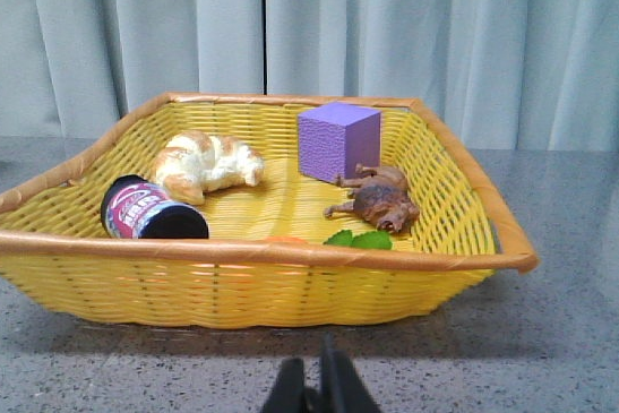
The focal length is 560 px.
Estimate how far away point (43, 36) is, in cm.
71.8
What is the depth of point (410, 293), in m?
0.280
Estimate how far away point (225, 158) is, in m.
0.503
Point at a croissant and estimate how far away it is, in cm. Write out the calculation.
Pixel: (207, 160)
Opposite edges: (155, 160), (264, 180)
Size in pixels = sqrt((264 - 155)^2 + (180 - 160)^2) = 111 px
True size: about 9.6 cm
Depth = focal length * true size / size in pixels = 560 * 9.6 / 111 = 48.4 cm
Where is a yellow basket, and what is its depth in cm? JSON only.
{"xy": [220, 277], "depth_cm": 26.9}
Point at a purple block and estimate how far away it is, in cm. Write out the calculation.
Pixel: (338, 139)
Opposite edges: (299, 142), (380, 142)
Size in pixels = 380 - 299 = 81 px
True size: about 7.9 cm
Depth = focal length * true size / size in pixels = 560 * 7.9 / 81 = 54.6 cm
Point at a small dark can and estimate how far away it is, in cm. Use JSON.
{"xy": [153, 211], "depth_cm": 33.9}
